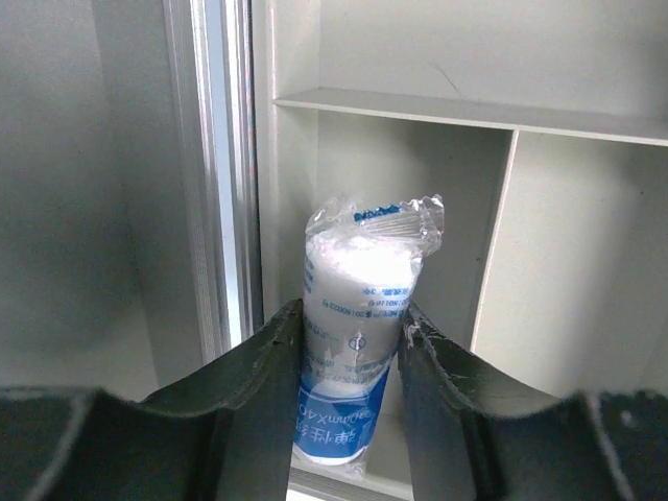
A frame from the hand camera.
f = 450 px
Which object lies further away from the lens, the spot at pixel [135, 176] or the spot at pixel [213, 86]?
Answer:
The spot at pixel [135, 176] is the farther one.
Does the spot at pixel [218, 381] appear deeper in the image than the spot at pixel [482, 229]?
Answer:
No.
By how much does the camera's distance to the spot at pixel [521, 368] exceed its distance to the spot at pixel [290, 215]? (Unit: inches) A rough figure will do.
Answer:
by 1 in
